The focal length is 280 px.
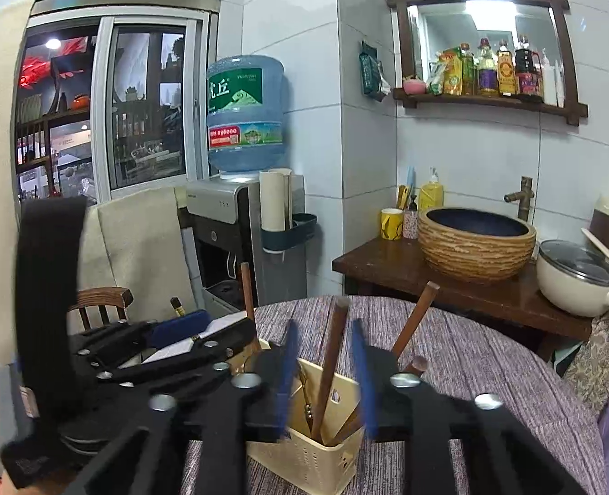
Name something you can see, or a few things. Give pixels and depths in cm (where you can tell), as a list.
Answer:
- cream perforated utensil caddy [309, 458]: 17.9 cm
- brown chopstick [331, 363]

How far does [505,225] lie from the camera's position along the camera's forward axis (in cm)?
74.6

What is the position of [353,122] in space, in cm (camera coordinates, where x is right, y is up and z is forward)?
(15.1, 39.8, 81.9)

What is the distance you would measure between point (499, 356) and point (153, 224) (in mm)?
1050

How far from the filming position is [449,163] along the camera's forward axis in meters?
0.940

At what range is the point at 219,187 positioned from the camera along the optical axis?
80.1cm

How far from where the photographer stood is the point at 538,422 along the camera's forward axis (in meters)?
0.235

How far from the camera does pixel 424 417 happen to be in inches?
2.39

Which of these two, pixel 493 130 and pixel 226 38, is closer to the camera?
pixel 493 130

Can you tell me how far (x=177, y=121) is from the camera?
93.2 cm

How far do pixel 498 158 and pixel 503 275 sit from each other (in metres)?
0.487

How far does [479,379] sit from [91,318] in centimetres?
102.7

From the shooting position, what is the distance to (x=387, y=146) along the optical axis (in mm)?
1003

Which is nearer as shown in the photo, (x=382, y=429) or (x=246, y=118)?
(x=382, y=429)

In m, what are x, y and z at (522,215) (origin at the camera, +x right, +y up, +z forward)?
(0.730, 0.116, 0.735)

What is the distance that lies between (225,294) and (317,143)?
623 mm

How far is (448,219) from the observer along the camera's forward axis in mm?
866
